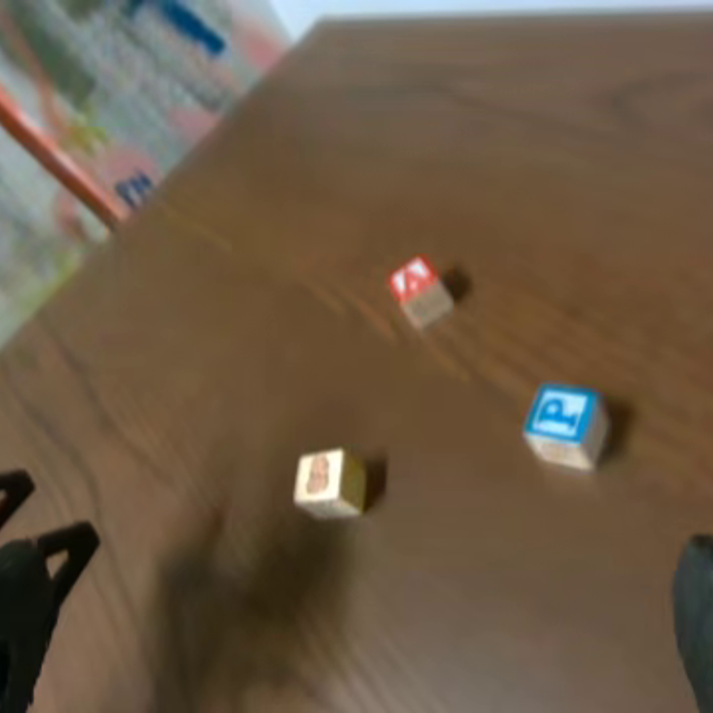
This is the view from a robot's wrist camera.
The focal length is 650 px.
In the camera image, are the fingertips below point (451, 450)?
yes
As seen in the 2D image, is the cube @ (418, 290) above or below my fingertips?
above
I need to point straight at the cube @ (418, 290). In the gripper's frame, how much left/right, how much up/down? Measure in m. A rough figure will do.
right by 0.04 m, down by 0.06 m
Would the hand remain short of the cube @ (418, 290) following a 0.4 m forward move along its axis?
no
